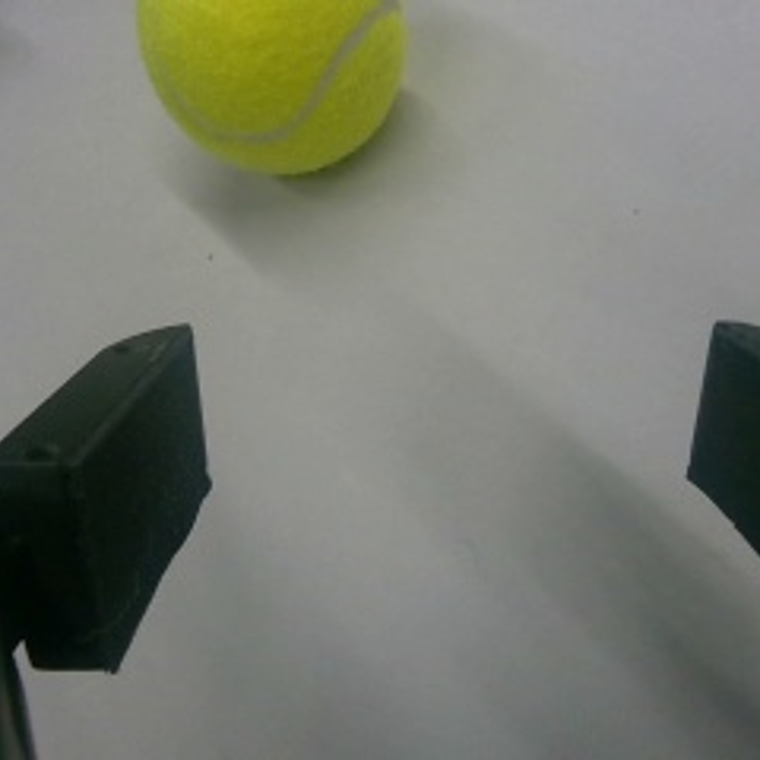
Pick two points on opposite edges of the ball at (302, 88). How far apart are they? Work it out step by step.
True span ≈ 5.7 cm
Edges: (156, 88), (397, 88)
Span in the image = 397 − 156 = 241 px
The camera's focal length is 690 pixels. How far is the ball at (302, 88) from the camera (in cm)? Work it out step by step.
Depth = focal length × true span ÷ span in the image = 690 × 5.7 ÷ 241 = 16.3 cm
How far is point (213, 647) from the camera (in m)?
0.14
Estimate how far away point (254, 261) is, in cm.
18.2
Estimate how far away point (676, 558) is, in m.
0.12
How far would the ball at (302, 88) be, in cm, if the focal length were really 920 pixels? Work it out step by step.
Depth = focal length × true span ÷ span in the image = 920 × 5.7 ÷ 241 = 21.8 cm
